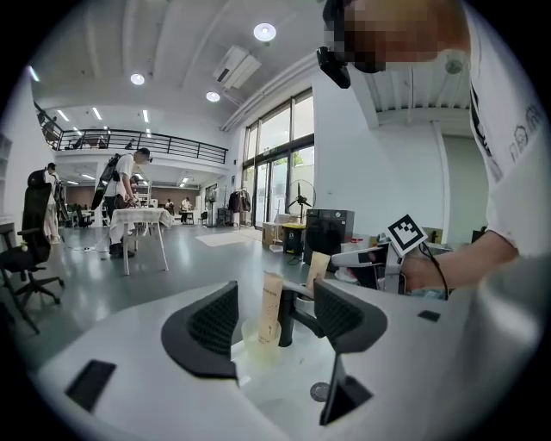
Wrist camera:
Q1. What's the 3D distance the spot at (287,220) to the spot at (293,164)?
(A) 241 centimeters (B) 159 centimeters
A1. (B)

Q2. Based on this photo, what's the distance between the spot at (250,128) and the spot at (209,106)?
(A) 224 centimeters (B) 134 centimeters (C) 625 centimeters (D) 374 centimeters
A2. (A)

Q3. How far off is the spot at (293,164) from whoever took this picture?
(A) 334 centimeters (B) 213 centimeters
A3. (A)

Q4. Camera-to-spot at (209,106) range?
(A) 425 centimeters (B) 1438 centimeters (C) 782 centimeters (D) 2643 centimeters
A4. (A)

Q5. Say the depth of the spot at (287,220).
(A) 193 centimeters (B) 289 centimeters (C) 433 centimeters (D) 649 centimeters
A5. (B)

